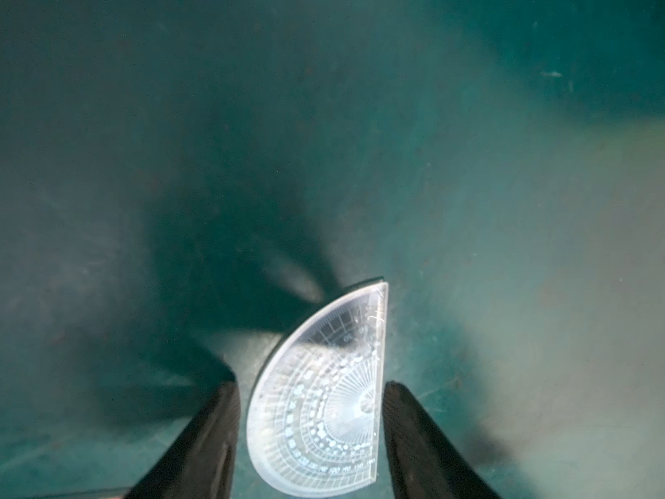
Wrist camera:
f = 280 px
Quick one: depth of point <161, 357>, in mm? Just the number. 88
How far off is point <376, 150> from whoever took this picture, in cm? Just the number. 9.5
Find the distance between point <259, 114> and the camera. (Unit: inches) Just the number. 3.1
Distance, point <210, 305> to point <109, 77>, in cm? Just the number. 6.3
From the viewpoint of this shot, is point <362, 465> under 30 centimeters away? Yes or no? yes
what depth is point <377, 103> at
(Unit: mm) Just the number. 91
